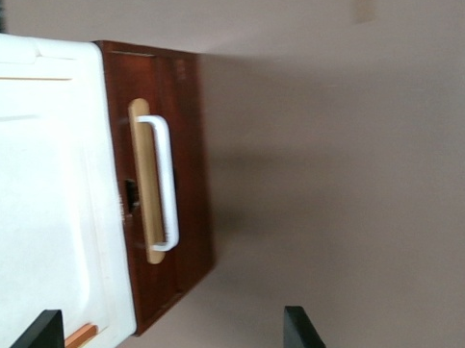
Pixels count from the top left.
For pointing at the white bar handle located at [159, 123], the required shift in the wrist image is up.
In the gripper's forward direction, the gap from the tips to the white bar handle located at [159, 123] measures twenty-eight centimetres.
